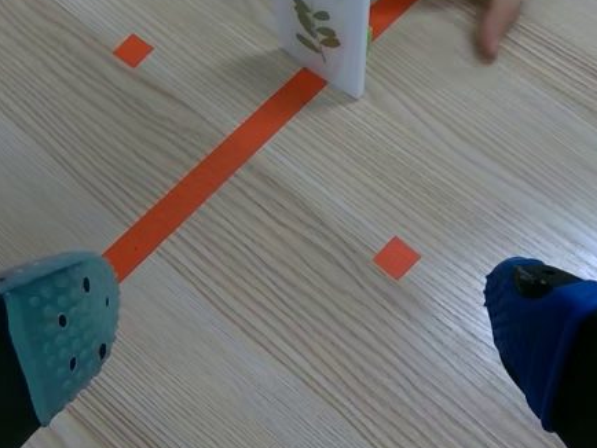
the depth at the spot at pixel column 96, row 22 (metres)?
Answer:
Roughly 0.385 m.
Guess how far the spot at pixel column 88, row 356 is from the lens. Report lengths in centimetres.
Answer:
Roughly 11.5 cm.
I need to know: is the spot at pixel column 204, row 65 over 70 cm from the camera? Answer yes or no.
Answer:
No.
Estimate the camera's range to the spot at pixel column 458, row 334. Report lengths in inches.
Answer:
Roughly 11.1 in.
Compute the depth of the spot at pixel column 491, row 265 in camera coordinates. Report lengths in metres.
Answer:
Roughly 0.297 m.
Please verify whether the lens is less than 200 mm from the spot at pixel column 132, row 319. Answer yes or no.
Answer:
No.
